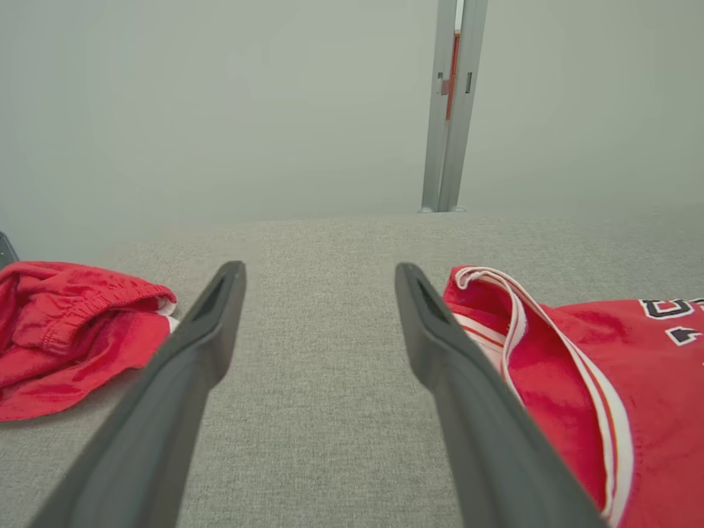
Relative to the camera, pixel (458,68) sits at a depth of 26 inches.
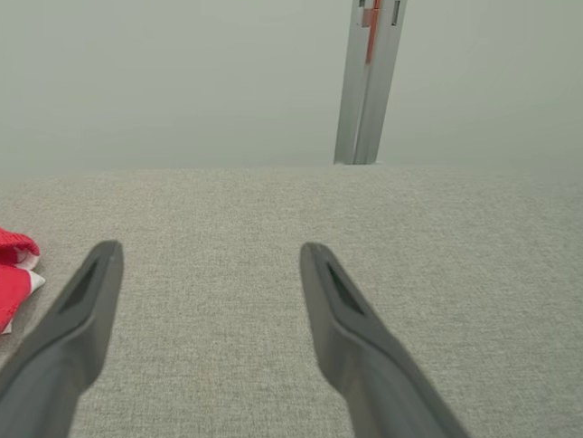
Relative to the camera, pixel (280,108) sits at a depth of 30 inches.
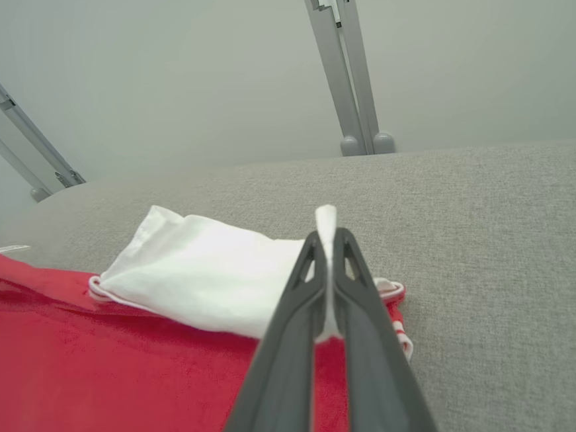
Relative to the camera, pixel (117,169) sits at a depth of 41 inches.
